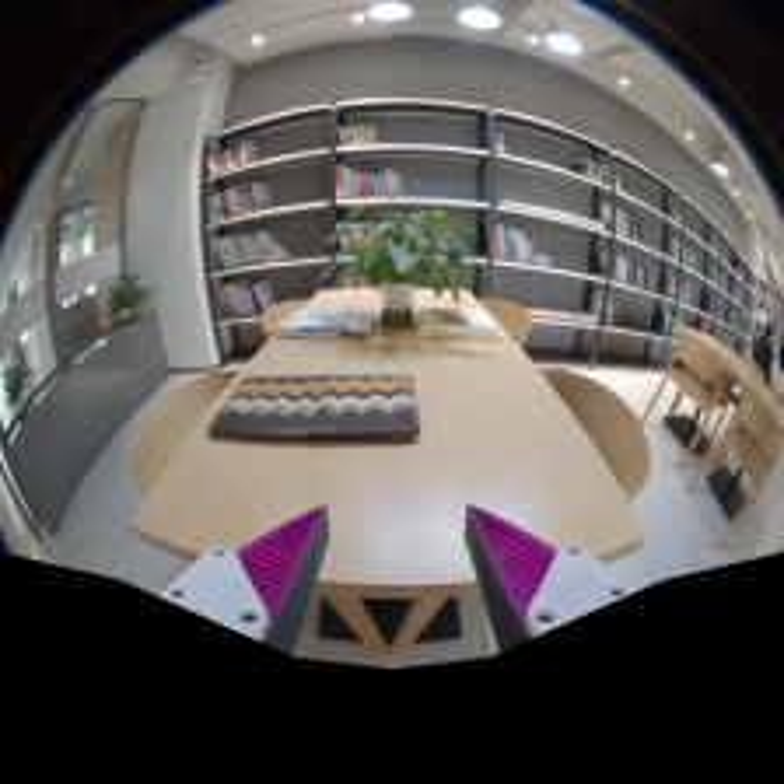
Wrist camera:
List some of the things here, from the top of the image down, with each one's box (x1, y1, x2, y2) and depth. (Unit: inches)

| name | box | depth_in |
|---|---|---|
| green potted plant | [318, 196, 476, 329] | 26.1 |
| wooden chair | [480, 298, 532, 346] | 45.7 |
| wooden chair | [259, 298, 308, 336] | 47.2 |
| book | [416, 308, 500, 340] | 31.0 |
| light wooden table | [133, 329, 644, 651] | 17.3 |
| wooden chair | [542, 371, 651, 500] | 23.8 |
| wooden chair | [133, 371, 238, 497] | 20.8 |
| folded zigzag patterned cloth | [210, 374, 420, 441] | 19.2 |

